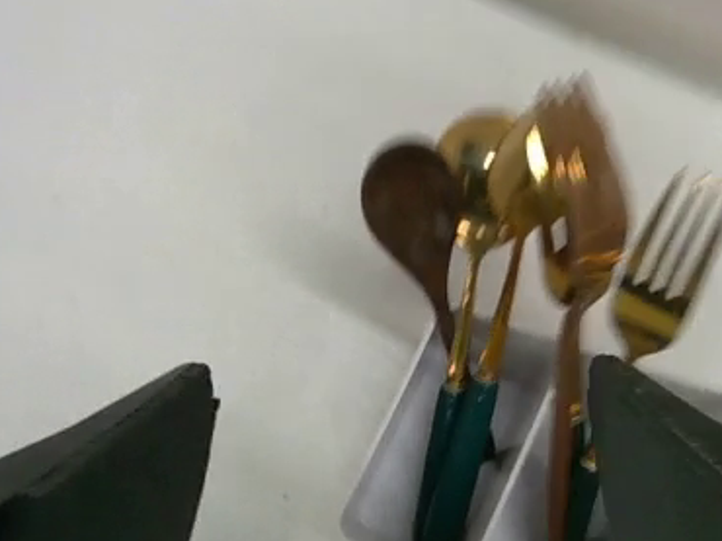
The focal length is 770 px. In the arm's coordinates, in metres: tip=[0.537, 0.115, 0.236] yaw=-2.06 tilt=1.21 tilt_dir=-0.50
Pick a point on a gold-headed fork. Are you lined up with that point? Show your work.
Gold-headed fork: at (674, 243)
Going straight down, the gripper lands at: (398, 471)
Error right in the picture ≈ 0.085 m
Error up in the picture ≈ 0.057 m
Picture right, in the arm's axes = (cos(yaw), sin(yaw)) = (cos(-2.06), sin(-2.06)) = (-0.470, -0.883)
Picture up, in the arm's axes = (-sin(yaw), cos(yaw)) = (0.883, -0.470)
Move = error right · picture right + error up · picture up = 0.085 · (-0.470, -0.883) + 0.057 · (0.883, -0.470) = (0.010, -0.102) m
Goal = tip + move = (0.537, 0.115) + (0.010, -0.102) = (0.547, 0.013) m
Distance to move = √(0.010² + (-0.102)²) = 0.102 m
Lined up (within 0.02 m)? 0.102 ≥ 0.02, so no
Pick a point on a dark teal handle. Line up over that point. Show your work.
Dark teal handle: at (457, 438)
Going straight down, the gripper lands at: (398, 471)
Error right in the picture ≈ 0.023 m
Error up in the picture ≈ 0.009 m
Picture right, in the arm's axes = (cos(yaw), sin(yaw)) = (cos(-2.06), sin(-2.06)) = (-0.470, -0.883)
Picture up, in the arm's axes = (-sin(yaw), cos(yaw)) = (0.883, -0.470)
Move = error right · picture right + error up · picture up = 0.023 · (-0.470, -0.883) + 0.009 · (0.883, -0.470) = (-0.003, -0.025) m
Goal = tip + move = (0.537, 0.115) + (-0.003, -0.025) = (0.534, 0.090) m
Distance to move = √((-0.003)² + (-0.025)²) = 0.025 m
Lined up before moving (within 0.02 m)? 0.025 ≥ 0.02, so no
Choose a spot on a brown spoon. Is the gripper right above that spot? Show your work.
Brown spoon: at (408, 209)
Going straight down, the gripper lands at: (398, 471)
Error right in the picture ≈ 0.003 m
Error up in the picture ≈ 0.073 m
Picture right, in the arm's axes = (cos(yaw), sin(yaw)) = (cos(-2.06), sin(-2.06)) = (-0.470, -0.883)
Picture up, in the arm's axes = (-sin(yaw), cos(yaw)) = (0.883, -0.470)
Move = error right · picture right + error up · picture up = 0.003 · (-0.470, -0.883) + 0.073 · (0.883, -0.470) = (0.063, -0.037) m
Goal = tip + move = (0.537, 0.115) + (0.063, -0.037) = (0.600, 0.078) m
Distance to move = √(0.063² + (-0.037)²) = 0.073 m
Lined up (within 0.02 m)? 0.073 ≥ 0.02, so no
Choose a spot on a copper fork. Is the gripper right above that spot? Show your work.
Copper fork: at (580, 184)
Going straight down, the gripper lands at: (398, 471)
Error right in the picture ≈ 0.052 m
Error up in the picture ≈ 0.068 m
Picture right, in the arm's axes = (cos(yaw), sin(yaw)) = (cos(-2.06), sin(-2.06)) = (-0.470, -0.883)
Picture up, in the arm's axes = (-sin(yaw), cos(yaw)) = (0.883, -0.470)
Move = error right · picture right + error up · picture up = 0.052 · (-0.470, -0.883) + 0.068 · (0.883, -0.470) = (0.036, -0.078) m
Goal = tip + move = (0.537, 0.115) + (0.036, -0.078) = (0.573, 0.037) m
Distance to move = √(0.036² + (-0.078)²) = 0.086 m
Lined up (within 0.02 m)? 0.086 ≥ 0.02, so no
